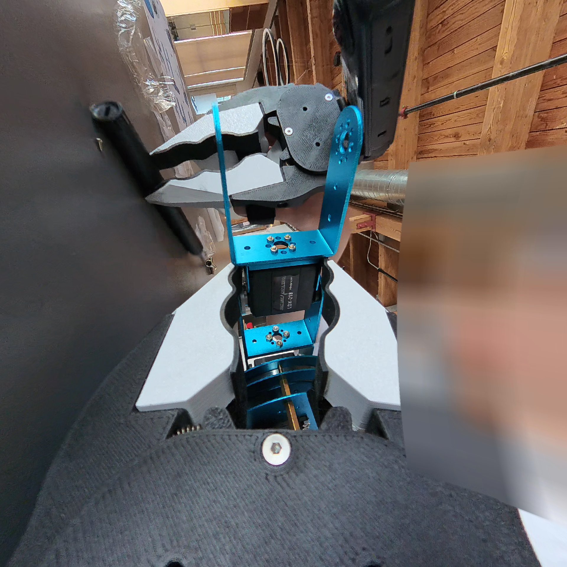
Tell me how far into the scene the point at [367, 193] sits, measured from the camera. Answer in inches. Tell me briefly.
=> From the viewpoint of this photo, the point at [367, 193] is 117.5 inches away.
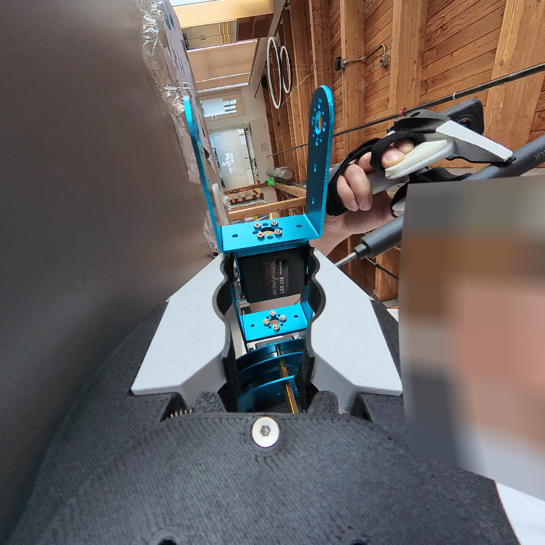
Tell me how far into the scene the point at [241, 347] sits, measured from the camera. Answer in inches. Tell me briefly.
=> From the viewpoint of this photo, the point at [241, 347] is 13.9 inches away.
